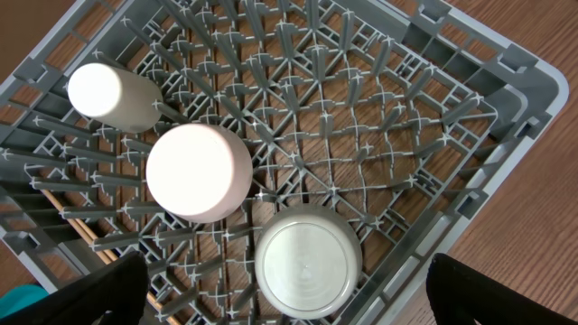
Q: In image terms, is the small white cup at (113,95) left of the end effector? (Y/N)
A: Y.
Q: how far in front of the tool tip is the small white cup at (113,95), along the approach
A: 9.1 inches.
